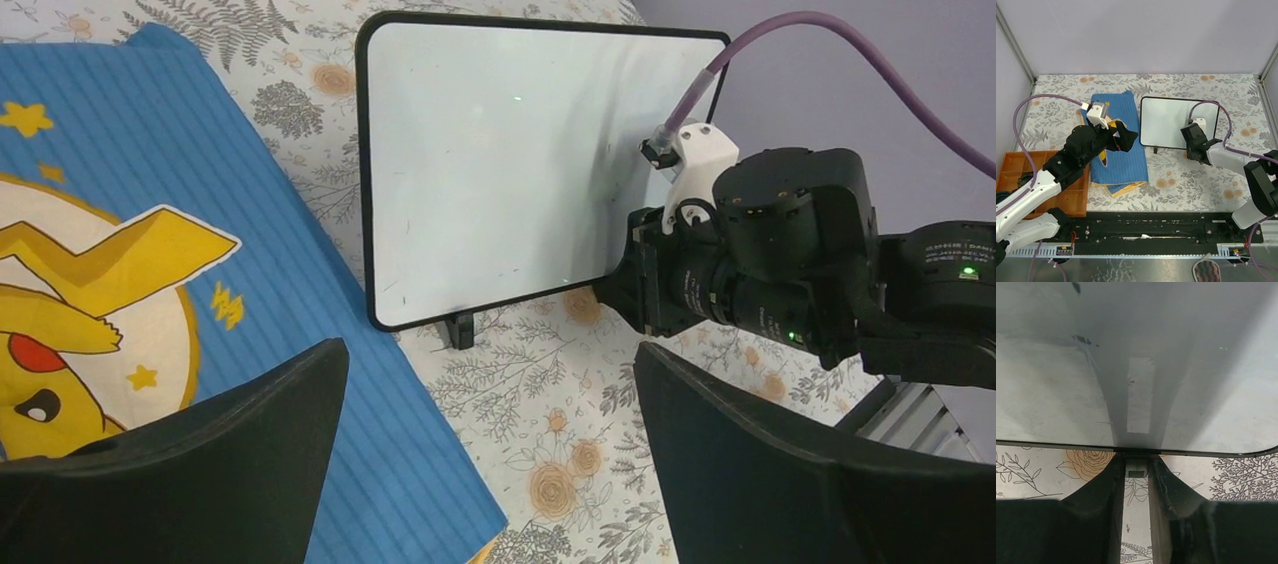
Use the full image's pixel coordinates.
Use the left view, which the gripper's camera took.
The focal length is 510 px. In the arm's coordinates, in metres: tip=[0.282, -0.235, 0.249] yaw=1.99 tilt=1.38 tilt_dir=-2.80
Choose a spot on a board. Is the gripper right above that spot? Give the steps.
Board: pixel (500, 176)
Where the gripper would land: (363, 463)
Gap right in the image ≈ 0.054 m
Gap up in the image ≈ 0.182 m
Image right, in the arm's axes = (cos(yaw), sin(yaw)) = (cos(1.99), sin(1.99)) = (-0.407, 0.913)
Image up, in the arm's axes = (-sin(yaw), cos(yaw)) = (-0.913, -0.407)
Move = gap right × image right + gap up × image up = 0.054 × (-0.407, 0.913) + 0.182 × (-0.913, -0.407) = (-0.188, -0.025) m
New position = tip + move = (0.282, -0.235) + (-0.188, -0.025) = (0.094, -0.260) m
Distance to move = √((-0.188)² + (-0.025)²) = 0.190 m
Lined up (within 0.02 m)? 0.190 ≥ 0.02, so no
